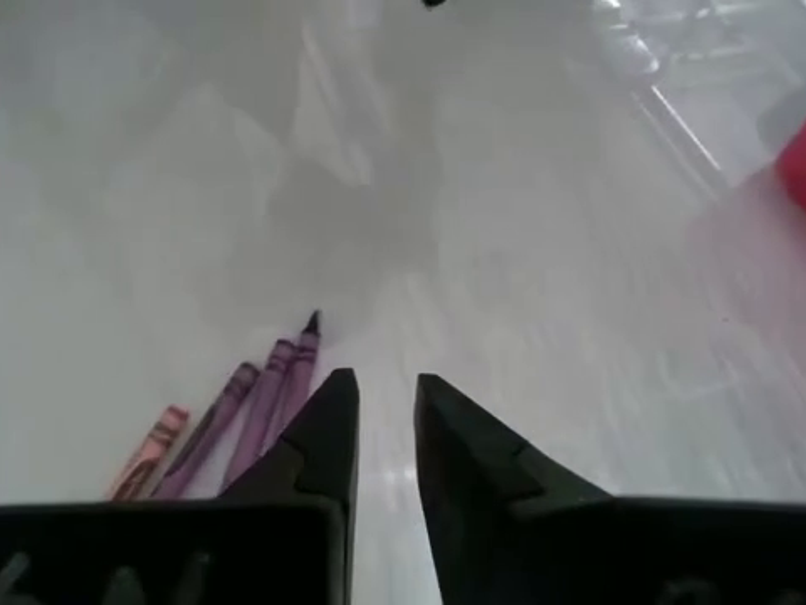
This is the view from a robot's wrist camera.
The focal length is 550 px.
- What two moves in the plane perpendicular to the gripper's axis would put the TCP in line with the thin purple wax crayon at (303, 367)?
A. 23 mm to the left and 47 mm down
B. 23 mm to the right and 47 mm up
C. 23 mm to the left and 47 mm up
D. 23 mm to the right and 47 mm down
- A.
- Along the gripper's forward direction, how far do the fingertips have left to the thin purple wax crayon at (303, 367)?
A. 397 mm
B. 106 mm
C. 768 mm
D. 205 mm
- B.
